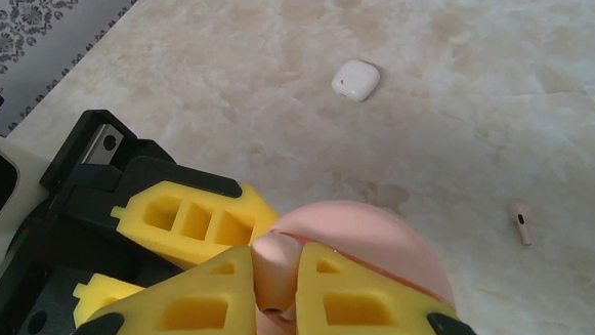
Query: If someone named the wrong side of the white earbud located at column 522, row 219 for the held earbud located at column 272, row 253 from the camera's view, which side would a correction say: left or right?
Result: left
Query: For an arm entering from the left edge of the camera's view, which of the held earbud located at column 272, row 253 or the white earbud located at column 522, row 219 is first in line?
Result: the held earbud
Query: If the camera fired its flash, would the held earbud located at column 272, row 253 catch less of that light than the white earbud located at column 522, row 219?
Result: no
